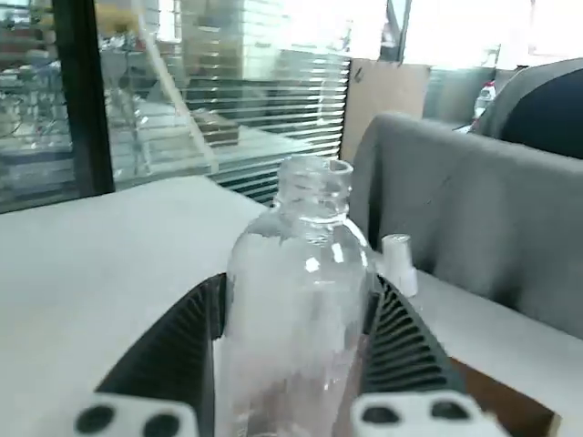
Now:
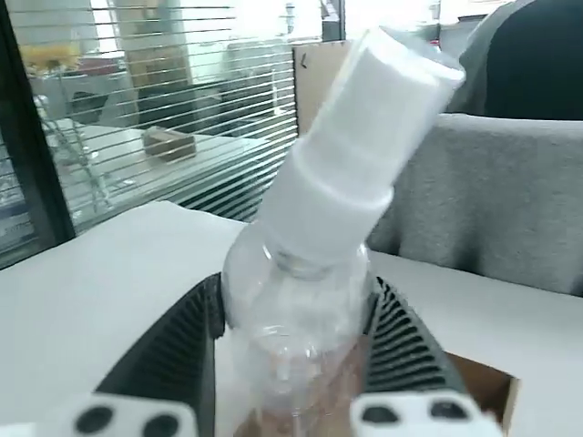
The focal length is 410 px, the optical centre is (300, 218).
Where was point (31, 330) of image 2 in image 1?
[57, 268]
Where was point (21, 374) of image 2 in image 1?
[40, 307]
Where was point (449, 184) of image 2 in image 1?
[500, 210]
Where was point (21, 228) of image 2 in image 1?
[62, 174]
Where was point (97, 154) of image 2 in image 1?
[147, 120]
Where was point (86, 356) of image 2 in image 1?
[108, 303]
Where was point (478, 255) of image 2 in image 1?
[514, 289]
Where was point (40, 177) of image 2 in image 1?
[91, 128]
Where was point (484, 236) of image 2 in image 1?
[524, 270]
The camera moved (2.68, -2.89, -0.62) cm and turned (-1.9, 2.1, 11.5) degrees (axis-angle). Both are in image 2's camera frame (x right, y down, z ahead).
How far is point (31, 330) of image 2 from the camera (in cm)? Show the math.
In image 1: (57, 268)
Lens distortion: small
With the camera's turn undone = (57, 268) rotated by (1.9, -2.1, -11.5) degrees = (52, 305)
Shift in y = 305 - 330 = -25 px
Pixels from centre = 305 - 218 = 87 px
Depth = (focal length × move down - pixels from centre × move ahead) / shift = (410 × (-2.89) - 87 × (-0.62)) / (-25) = (-1184.9 - (-53.94)) / (-25) = -1130.96 / (-25) = 45.2 cm
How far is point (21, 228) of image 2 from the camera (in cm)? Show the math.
In image 1: (62, 174)
Lens distortion: small
With the camera's turn undone = (62, 174) rotated by (1.9, -2.1, -11.5) degrees = (35, 210)
Shift in y = 210 - 228 = -18 px
Pixels from centre = 210 - 218 = -8 px
Depth = (focal length × move down - pixels from centre × move ahead) / shift = (410 × (-2.89) - (-8) × (-0.62)) / (-18) = (-1184.9 - 4.96) / (-18) = -1189.86 / (-18) = 66.1 cm
